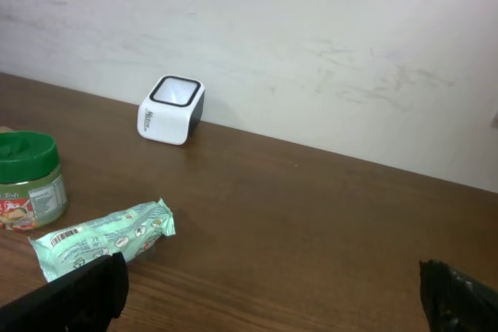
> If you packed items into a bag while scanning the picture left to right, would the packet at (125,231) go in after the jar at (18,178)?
yes
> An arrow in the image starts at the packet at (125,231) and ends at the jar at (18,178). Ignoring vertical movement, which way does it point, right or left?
left
